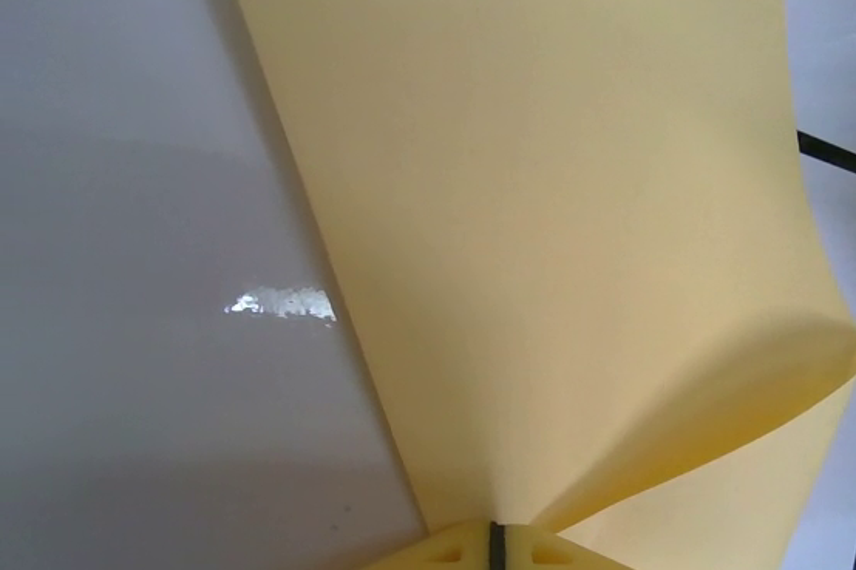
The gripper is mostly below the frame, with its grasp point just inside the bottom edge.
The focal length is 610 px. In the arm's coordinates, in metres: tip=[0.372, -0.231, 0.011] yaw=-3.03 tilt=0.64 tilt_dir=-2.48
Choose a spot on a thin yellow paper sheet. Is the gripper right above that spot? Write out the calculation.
Thin yellow paper sheet: at (544, 147)
Going straight down, the gripper lands at: (487, 547)
Offset right in the image ≈ 0.008 m
Offset up in the image ≈ 0.062 m
Image right, in the arm's axes = (cos(yaw), sin(yaw)) = (cos(-3.03), sin(-3.03)) = (-0.994, -0.111)
Image up, in the arm's axes = (-sin(yaw), cos(yaw)) = (0.111, -0.994)
Move = offset right * image right + offset up * image up = 0.008 * (-0.994, -0.111) + 0.062 * (0.111, -0.994) = (-0.001, -0.063) m
Target = tip + move = (0.372, -0.231) + (-0.001, -0.063) = (0.371, -0.294) m
Length of the move = sqrt((-0.001)^2 + (-0.063)^2) = 0.063 m
Lined up (within 0.02 m)? 0.063 >= 0.02, so no
